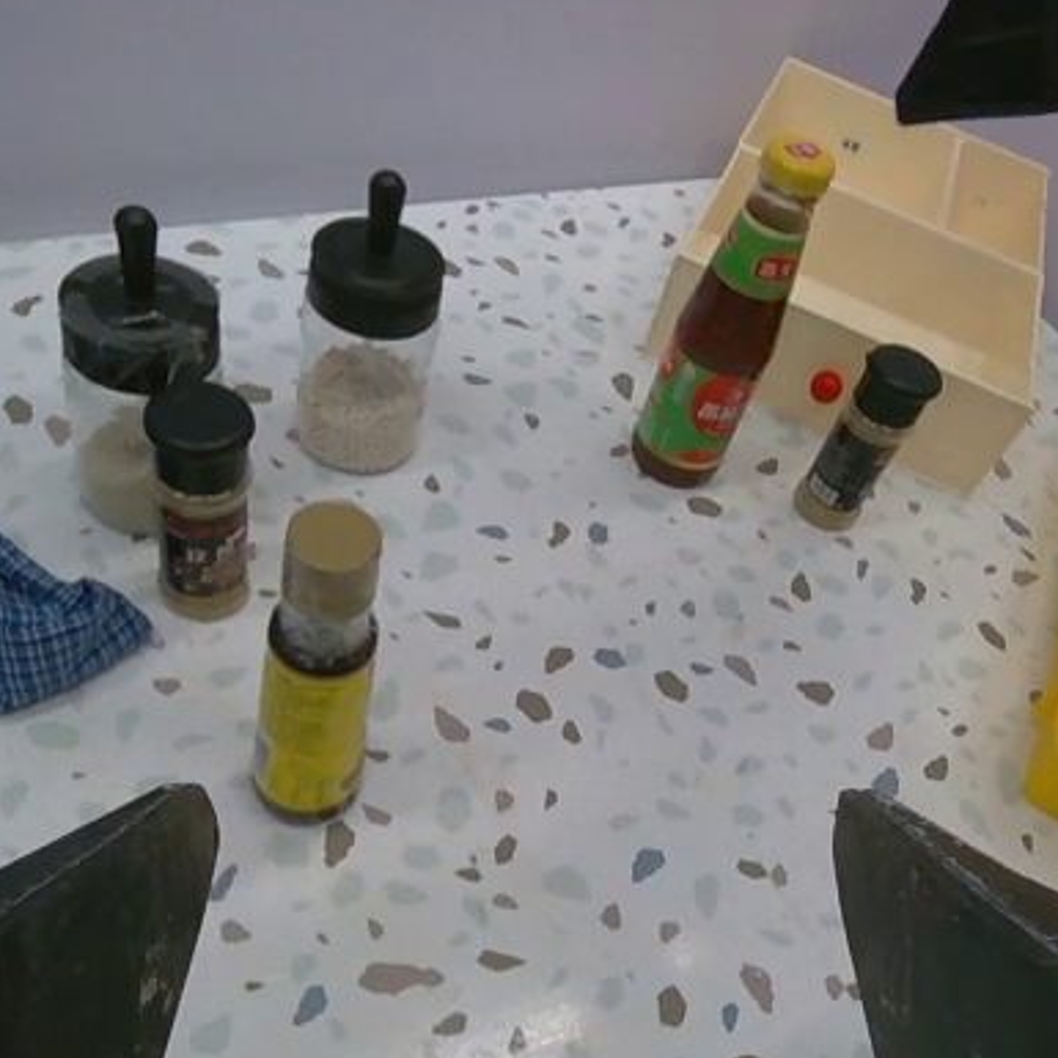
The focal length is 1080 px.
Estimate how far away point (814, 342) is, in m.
0.625
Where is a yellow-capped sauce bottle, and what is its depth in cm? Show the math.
Pixel: (322, 641)
Endpoints: (268, 656), (371, 668)
Size in pixels = sqrt((371 - 268)^2 + (668 - 656)^2) = 104 px
True size ≈ 3.4 cm
Depth = focal length * true size / size in pixels = 1080 * 3.4 / 104 = 35.3 cm
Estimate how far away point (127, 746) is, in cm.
42.8
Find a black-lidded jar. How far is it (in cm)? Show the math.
Pixel: (199, 421)
Endpoints: (158, 497), (245, 497)
Size in pixels = 245 - 158 = 87 px
True size ≈ 3.3 cm
Depth = focal length * true size / size in pixels = 1080 * 3.3 / 87 = 41.0 cm
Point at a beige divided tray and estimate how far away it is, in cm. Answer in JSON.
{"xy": [927, 243], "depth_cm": 72.5}
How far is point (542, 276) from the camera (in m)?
0.700
